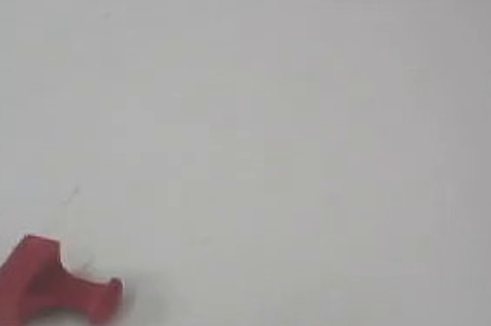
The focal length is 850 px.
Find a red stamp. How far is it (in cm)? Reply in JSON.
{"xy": [47, 287], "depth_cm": 38.5}
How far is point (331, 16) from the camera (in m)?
0.661
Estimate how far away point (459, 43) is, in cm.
62.0
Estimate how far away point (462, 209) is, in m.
0.455
